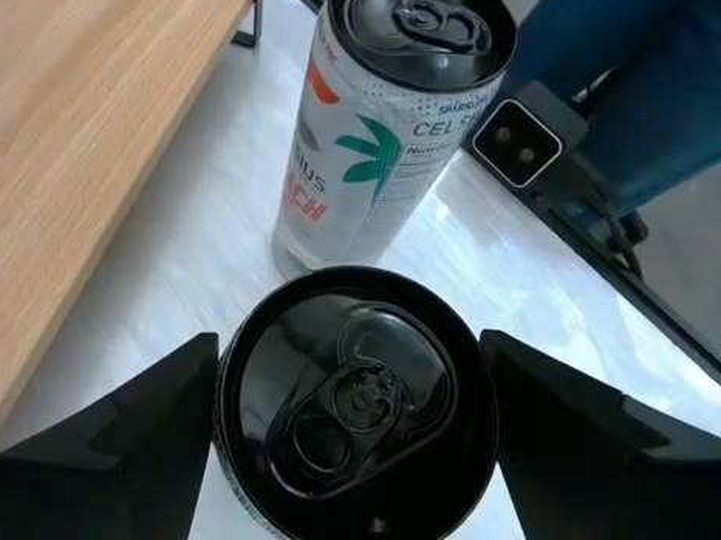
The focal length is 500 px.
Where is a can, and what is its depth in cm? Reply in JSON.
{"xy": [355, 409], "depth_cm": 9.6}
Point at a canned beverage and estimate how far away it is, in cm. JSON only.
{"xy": [413, 42], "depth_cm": 13.5}
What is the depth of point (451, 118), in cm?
13.6
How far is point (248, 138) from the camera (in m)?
0.30
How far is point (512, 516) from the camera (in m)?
0.24
